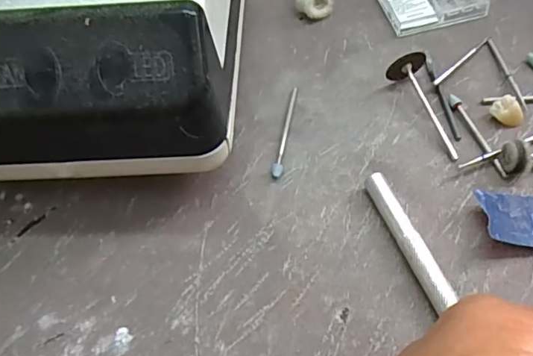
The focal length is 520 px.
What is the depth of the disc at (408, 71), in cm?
20.2
